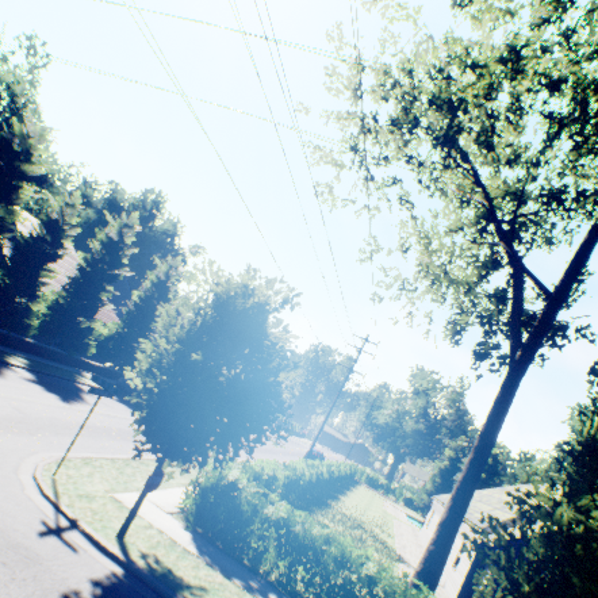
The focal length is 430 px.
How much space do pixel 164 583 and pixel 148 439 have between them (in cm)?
272

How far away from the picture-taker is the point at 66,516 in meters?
8.16

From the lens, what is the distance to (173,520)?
10.7 m

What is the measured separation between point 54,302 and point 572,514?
28326mm

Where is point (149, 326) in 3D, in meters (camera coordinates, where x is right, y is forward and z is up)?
(-11.72, 33.50, -2.36)

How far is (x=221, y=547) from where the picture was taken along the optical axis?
10.8 meters

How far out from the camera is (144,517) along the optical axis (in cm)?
989

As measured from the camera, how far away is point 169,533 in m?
9.73

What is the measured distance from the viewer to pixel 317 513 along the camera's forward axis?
69.3 feet

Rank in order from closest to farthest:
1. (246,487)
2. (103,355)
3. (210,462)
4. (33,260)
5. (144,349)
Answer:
(246,487) → (210,462) → (33,260) → (103,355) → (144,349)

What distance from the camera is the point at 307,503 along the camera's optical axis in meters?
22.9

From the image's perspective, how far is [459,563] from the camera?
756 inches

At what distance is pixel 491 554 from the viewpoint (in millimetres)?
7304

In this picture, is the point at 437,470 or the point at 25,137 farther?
the point at 437,470

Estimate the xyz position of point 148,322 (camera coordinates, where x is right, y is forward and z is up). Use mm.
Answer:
(-11819, 33503, -2038)

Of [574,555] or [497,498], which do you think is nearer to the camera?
[574,555]

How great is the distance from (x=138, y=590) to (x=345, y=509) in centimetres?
2354

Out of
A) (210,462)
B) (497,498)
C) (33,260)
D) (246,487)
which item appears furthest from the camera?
(497,498)

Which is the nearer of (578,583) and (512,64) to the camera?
(578,583)

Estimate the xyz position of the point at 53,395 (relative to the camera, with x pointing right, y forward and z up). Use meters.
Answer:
(-10.34, 17.58, -4.14)

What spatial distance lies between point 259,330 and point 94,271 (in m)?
22.8

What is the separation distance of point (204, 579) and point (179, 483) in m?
6.12

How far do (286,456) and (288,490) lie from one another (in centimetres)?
2303
